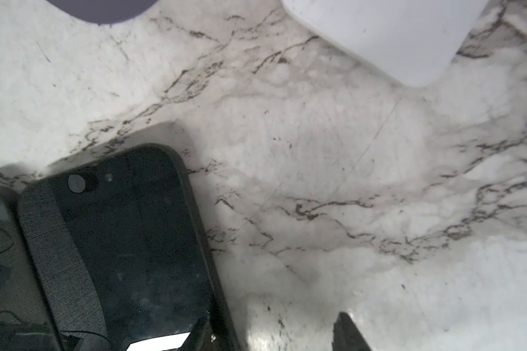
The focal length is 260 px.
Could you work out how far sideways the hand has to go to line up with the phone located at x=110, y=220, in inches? left 2.3
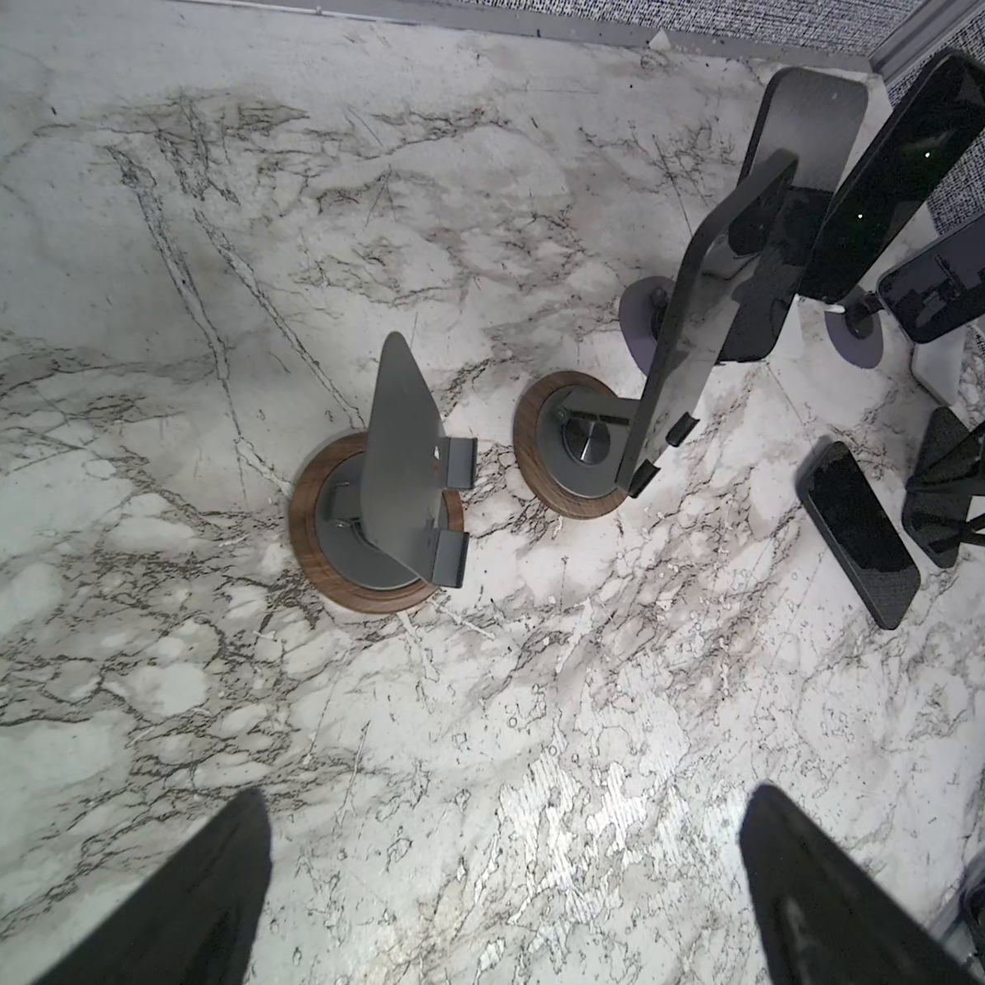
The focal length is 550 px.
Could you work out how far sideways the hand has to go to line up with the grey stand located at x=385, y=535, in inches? left 1.5
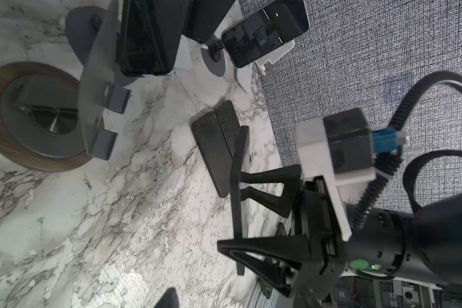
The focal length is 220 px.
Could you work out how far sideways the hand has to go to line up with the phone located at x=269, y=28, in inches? right 2.5
